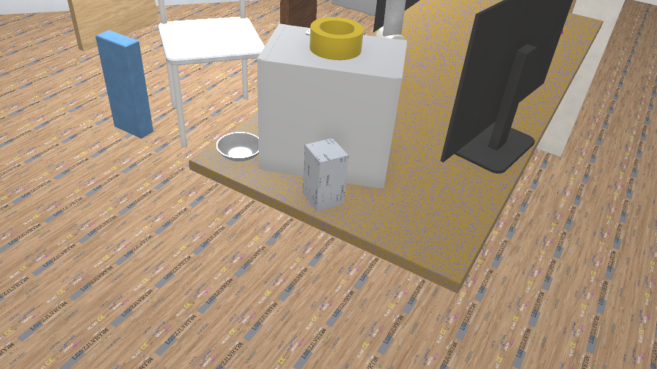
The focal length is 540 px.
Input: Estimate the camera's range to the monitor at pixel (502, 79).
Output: Approx. 1.27 m
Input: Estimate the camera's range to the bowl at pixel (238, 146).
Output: Approx. 1.36 m
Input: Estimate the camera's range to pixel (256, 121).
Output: Approx. 1.46 m
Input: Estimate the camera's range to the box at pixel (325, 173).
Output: Approx. 1.14 m
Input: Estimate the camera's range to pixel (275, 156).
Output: Approx. 1.27 m
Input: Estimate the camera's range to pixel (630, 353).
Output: Approx. 1.84 m
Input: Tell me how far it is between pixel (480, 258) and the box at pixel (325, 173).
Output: Approx. 1.22 m
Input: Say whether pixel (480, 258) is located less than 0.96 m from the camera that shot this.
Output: No
